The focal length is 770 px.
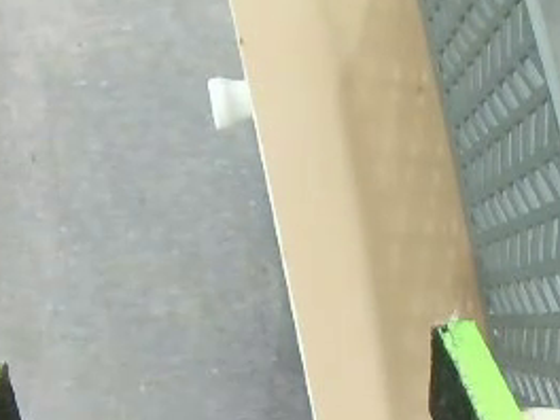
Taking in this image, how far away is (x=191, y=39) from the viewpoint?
4.084ft

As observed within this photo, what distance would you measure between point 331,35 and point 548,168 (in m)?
0.146

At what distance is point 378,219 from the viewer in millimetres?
334

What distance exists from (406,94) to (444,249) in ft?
0.237

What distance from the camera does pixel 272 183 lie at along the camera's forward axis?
334 millimetres

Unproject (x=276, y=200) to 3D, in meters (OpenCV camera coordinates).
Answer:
(-0.001, -0.004, 0.332)

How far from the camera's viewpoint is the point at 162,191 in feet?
3.962

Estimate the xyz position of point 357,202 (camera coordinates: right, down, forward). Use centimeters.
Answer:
(3.4, -0.3, 33.5)

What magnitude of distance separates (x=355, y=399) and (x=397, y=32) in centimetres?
16.7

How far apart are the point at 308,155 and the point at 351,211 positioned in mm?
31

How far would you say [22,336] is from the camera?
1.162 meters

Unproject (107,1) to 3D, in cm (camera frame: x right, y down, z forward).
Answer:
(-29.4, -35.3, 124.6)

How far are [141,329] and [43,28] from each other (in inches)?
20.93

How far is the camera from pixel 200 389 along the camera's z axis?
1.166 metres

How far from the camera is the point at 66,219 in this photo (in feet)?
3.914

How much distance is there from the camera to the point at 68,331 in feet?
3.834

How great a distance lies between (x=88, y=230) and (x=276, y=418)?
0.420m

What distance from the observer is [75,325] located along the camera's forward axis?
3.840ft
